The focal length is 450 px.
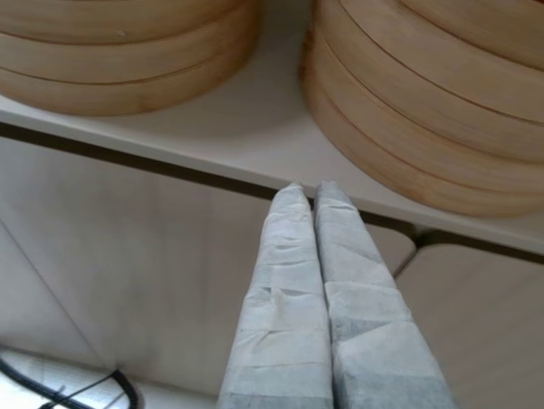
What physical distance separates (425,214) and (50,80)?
10.14 inches

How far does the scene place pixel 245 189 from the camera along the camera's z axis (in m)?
0.322

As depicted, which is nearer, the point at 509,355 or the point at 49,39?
the point at 49,39

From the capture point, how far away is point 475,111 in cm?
23.6

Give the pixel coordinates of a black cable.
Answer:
(59, 392)

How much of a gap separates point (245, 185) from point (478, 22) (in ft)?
0.579

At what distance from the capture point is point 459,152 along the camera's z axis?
0.845ft

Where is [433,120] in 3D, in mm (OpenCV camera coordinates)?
(90, -46, 251)

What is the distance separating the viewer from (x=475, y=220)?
0.982ft

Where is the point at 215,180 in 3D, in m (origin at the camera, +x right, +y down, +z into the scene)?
(-0.040, -0.017, 0.323)

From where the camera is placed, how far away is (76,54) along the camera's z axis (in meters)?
0.278

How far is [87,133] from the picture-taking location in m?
0.313

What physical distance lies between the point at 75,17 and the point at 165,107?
93 mm

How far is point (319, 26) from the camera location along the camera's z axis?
29.6 centimetres

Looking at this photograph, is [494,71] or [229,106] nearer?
[494,71]

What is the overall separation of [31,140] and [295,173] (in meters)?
0.190

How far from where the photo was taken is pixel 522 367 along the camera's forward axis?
1.549ft

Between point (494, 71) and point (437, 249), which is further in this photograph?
point (437, 249)
